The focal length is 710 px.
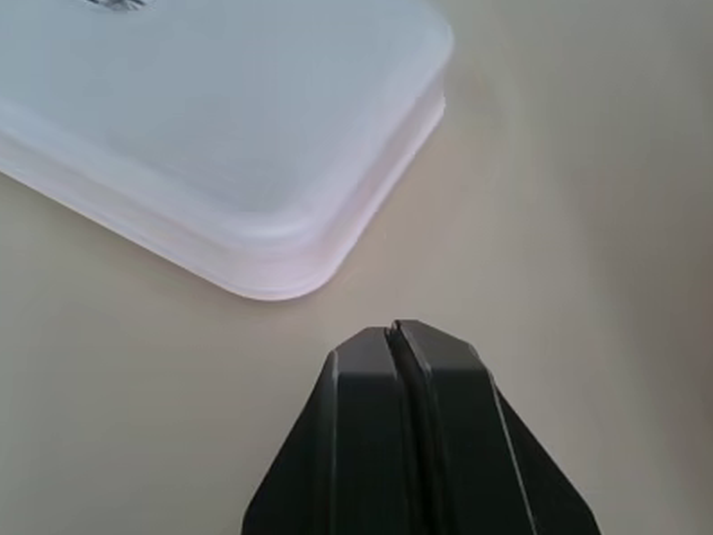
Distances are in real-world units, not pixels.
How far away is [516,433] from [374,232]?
0.283 feet

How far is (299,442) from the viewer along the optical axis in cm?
6.9

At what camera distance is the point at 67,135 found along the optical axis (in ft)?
0.404

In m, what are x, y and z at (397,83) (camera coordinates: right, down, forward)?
(0.008, -0.035, 0.135)

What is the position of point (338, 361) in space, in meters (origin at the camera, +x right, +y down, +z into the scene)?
(-0.002, 0.010, 0.078)

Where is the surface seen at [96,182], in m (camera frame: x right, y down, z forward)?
(-0.045, -0.015, 0.123)

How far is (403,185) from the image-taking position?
0.156 meters

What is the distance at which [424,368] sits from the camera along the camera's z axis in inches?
2.82

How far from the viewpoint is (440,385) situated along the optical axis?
0.227 ft

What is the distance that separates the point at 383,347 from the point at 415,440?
1.8 cm

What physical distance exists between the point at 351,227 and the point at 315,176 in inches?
0.63

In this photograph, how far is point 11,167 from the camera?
5.47 inches

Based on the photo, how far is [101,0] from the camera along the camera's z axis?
0.142m

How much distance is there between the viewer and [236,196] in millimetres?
118

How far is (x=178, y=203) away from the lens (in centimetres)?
11.8
